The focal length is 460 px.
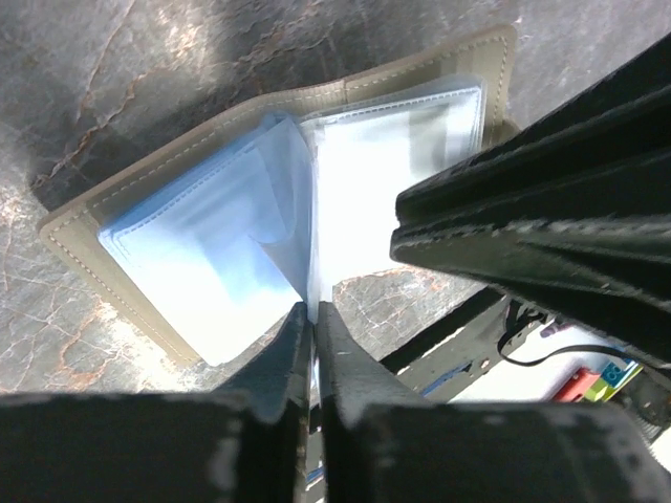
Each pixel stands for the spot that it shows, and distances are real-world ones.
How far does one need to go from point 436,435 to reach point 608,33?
28.3 cm

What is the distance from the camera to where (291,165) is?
15.3cm

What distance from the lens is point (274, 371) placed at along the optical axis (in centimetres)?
8.6

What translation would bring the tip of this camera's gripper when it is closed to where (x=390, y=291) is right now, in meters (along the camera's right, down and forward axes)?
(0.039, 0.005, 0.122)

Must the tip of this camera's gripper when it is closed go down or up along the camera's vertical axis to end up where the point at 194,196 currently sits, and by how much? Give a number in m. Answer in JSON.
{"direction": "up", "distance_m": 0.036}

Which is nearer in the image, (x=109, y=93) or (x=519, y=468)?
(x=519, y=468)

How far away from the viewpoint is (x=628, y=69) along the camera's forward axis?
94 mm

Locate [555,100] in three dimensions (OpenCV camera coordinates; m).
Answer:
(0.120, -0.083, 0.251)

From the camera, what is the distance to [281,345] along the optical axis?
101 millimetres

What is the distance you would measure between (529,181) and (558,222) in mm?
18

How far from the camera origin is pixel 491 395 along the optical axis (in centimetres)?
51.6

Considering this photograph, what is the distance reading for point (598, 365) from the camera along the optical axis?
0.74 m

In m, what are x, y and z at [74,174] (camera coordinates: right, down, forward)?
(-0.078, -0.023, 0.132)

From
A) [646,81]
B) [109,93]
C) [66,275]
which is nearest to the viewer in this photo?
[646,81]

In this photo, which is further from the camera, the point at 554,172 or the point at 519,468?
the point at 554,172

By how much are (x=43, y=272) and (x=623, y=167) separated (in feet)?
0.53

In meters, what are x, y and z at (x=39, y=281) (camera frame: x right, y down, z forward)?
(-0.097, 0.010, 0.145)

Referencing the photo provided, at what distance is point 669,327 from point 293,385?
9.7cm

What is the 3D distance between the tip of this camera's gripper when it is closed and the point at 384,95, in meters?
0.08

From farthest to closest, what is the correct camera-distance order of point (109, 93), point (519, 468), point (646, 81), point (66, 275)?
point (66, 275), point (109, 93), point (646, 81), point (519, 468)

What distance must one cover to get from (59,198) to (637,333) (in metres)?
0.16

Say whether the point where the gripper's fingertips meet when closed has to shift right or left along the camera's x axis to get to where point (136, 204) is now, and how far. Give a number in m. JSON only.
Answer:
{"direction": "left", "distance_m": 0.055}

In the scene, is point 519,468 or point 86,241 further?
point 86,241

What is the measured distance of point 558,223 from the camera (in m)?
0.09

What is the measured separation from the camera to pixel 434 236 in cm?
11.4

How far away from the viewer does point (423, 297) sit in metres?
0.30

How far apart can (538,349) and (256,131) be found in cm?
45.8
